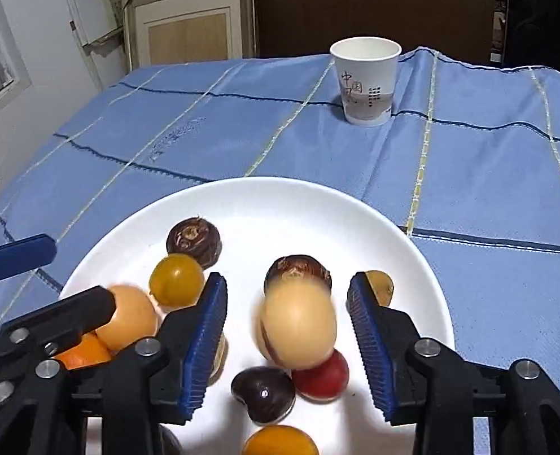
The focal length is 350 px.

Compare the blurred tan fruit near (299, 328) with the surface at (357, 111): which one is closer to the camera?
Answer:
The blurred tan fruit near (299, 328), by the look of it.
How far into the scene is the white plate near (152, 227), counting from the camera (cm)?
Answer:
26.1 cm.
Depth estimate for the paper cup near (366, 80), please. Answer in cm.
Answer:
I'd estimate 31.0 cm.
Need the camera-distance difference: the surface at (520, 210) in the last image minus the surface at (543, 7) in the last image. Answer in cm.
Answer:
I'd say -39.7 cm.
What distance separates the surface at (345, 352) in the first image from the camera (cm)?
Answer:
Close to 19.8 cm.
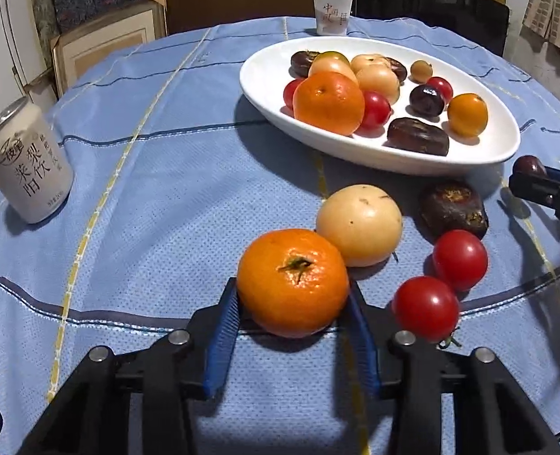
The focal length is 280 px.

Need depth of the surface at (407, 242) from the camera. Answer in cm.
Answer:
That's 14.4 cm.
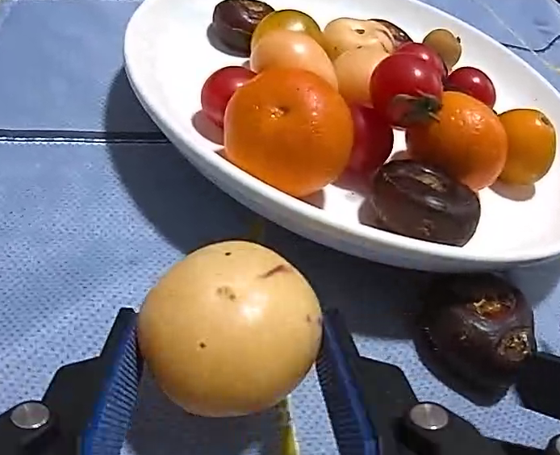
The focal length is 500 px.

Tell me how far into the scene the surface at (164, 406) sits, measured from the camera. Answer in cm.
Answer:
Estimated at 13.6 cm.
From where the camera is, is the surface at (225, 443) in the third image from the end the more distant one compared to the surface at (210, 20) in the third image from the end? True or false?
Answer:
False
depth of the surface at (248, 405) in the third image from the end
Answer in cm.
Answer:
Maybe 16.6 cm.
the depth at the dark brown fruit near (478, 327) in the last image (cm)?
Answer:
15.5 cm from the camera.
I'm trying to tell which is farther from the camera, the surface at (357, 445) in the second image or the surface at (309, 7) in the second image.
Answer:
It's the surface at (309, 7) in the second image.
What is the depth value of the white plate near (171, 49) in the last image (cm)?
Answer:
The white plate near (171, 49) in the last image sits about 23.0 cm away.
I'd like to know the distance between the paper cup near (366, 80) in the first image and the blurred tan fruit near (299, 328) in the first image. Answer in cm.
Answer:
The distance is about 25.8 cm.
